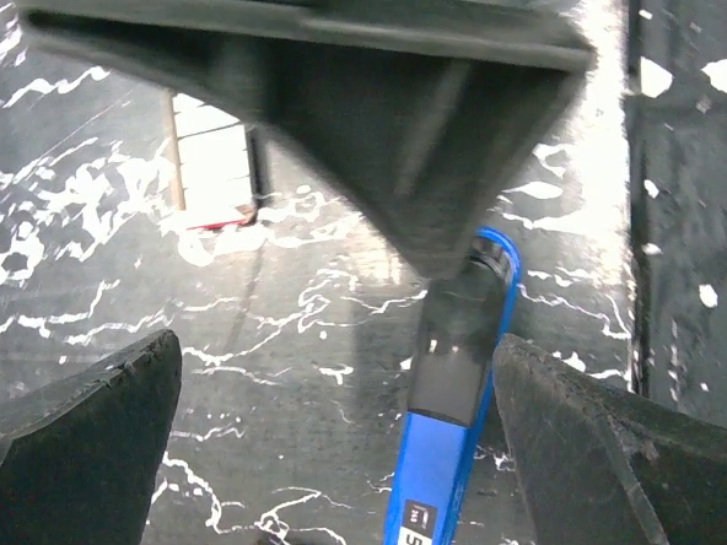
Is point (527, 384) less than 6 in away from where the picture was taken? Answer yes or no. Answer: yes
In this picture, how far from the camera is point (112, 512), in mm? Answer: Looks like 102 mm.
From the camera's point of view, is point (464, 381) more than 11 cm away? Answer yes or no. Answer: yes
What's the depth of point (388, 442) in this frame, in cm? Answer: Looks like 25.6 cm.
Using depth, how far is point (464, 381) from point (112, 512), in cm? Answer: 13.3 cm or so.
